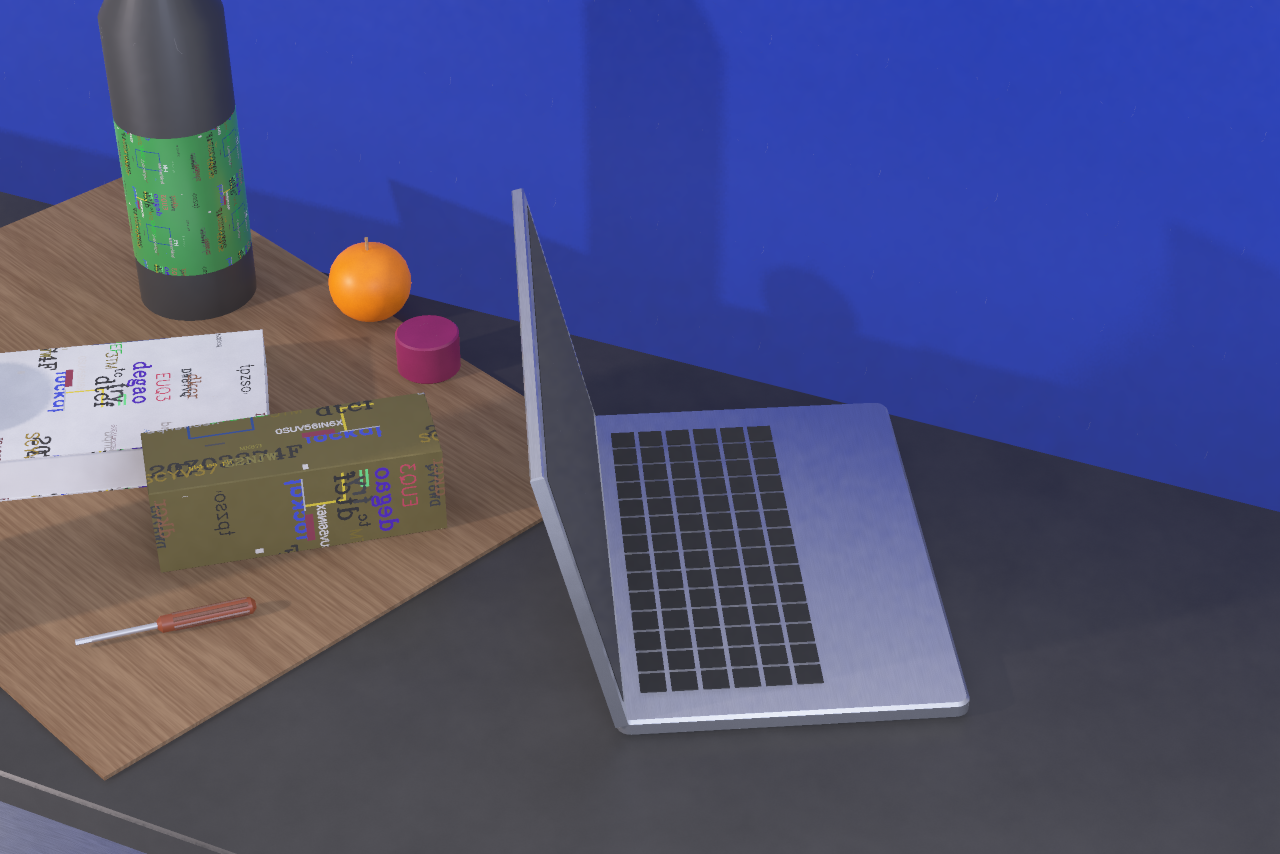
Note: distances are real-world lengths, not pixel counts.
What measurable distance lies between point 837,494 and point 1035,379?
1.440 ft

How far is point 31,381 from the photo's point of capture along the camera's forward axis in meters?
1.579

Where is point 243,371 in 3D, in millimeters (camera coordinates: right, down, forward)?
(-278, -39, 1589)

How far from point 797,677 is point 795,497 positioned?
17.8 cm

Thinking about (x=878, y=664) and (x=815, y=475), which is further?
(x=815, y=475)

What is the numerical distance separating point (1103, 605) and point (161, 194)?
0.728 metres

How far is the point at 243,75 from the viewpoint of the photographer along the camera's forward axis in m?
2.074

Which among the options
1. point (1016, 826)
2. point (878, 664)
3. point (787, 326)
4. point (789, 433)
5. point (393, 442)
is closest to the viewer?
point (1016, 826)

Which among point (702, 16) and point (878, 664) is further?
point (702, 16)

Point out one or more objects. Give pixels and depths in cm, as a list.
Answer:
- screwdriver (186, 619): 141.2 cm
- laptop (731, 549): 146.6 cm

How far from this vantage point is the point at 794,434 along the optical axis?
156.9 centimetres

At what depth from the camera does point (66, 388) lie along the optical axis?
5.158 ft

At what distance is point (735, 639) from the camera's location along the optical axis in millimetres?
1395

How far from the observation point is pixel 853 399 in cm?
198.7

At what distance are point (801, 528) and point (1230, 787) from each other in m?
0.326

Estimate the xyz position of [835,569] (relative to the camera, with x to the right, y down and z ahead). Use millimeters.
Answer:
(125, 91, 1451)

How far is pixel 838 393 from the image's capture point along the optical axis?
1.991m

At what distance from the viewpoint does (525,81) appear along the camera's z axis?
1.946 metres
